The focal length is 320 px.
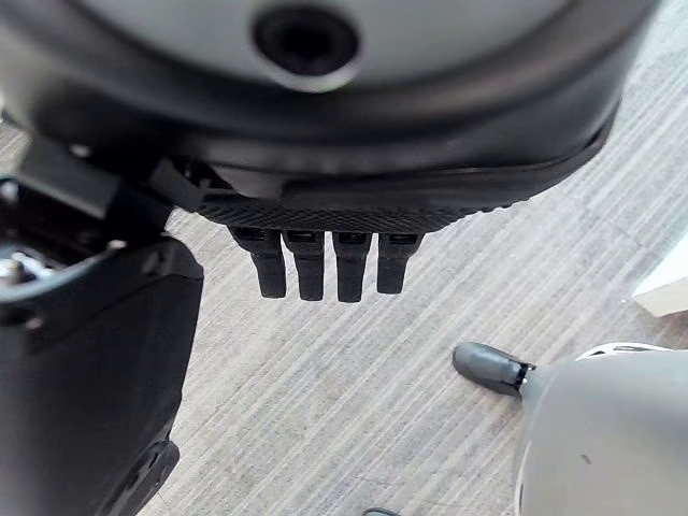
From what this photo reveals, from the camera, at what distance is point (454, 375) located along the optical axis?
0.570 m

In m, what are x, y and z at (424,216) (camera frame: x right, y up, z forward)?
(0.020, 0.013, 0.082)

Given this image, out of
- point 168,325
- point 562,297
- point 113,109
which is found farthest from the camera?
point 562,297

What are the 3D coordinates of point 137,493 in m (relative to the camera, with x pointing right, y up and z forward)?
(-0.049, -0.053, 0.076)

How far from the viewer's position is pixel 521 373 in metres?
0.538

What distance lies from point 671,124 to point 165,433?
909mm

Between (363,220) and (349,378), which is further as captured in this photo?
(349,378)

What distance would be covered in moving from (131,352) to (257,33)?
58 millimetres

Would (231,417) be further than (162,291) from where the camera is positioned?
Yes

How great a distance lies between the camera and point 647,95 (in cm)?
63.4

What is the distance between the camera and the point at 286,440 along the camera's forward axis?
0.609 meters

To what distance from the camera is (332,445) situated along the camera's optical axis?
58.8cm

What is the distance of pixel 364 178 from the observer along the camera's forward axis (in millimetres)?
64

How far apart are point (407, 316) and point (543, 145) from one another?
572mm

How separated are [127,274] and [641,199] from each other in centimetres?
79.7

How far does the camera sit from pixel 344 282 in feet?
0.543

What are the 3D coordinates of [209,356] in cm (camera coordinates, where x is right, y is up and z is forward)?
(-28.5, -18.5, 68.9)

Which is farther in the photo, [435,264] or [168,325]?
[435,264]

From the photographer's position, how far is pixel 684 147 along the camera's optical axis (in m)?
0.599

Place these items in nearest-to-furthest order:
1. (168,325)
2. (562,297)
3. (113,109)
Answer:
(113,109) → (168,325) → (562,297)

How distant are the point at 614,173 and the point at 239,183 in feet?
2.554

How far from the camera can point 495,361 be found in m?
0.558

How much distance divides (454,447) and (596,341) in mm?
300
